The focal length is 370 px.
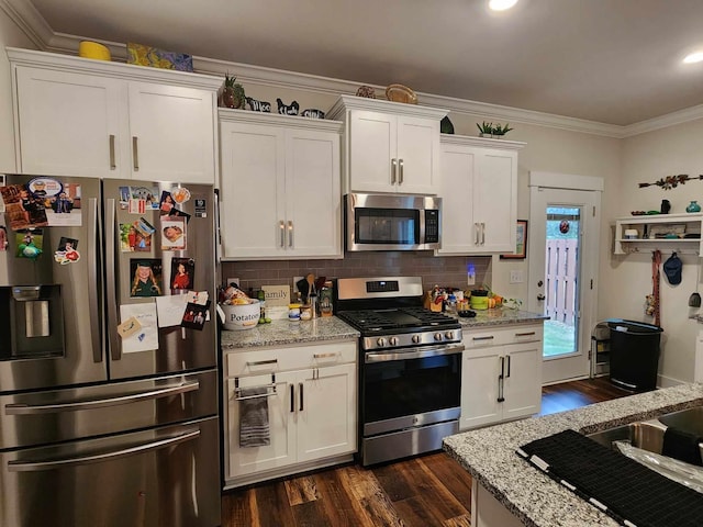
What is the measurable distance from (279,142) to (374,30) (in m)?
0.90

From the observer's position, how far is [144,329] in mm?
1747

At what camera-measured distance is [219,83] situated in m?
2.15

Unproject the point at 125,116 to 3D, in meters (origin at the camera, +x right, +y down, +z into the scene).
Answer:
(-1.23, -0.80, 2.01)

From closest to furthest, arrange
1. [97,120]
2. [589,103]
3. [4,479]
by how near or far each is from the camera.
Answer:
[4,479] < [97,120] < [589,103]

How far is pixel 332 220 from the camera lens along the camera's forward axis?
2.67m

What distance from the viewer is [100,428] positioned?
1.71m

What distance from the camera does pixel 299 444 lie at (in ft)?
7.62

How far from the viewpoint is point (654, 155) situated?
3.89 meters

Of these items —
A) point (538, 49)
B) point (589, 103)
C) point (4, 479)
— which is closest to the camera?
point (4, 479)

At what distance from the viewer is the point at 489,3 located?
1.95m

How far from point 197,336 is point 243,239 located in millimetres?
799

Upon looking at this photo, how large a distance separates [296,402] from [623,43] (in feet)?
10.1

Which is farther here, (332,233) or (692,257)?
(692,257)

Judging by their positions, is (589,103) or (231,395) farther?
(589,103)

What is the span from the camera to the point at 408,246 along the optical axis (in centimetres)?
281

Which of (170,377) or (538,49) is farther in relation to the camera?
(538,49)

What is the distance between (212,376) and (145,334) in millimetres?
391

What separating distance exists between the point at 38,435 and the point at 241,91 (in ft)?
7.13

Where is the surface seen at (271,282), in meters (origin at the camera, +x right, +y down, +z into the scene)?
(-0.61, 0.15, 2.81)

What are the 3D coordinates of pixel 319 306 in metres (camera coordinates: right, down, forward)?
(-0.25, 0.34, 2.87)

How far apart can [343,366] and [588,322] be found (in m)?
3.16

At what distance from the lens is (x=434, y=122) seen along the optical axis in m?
2.82
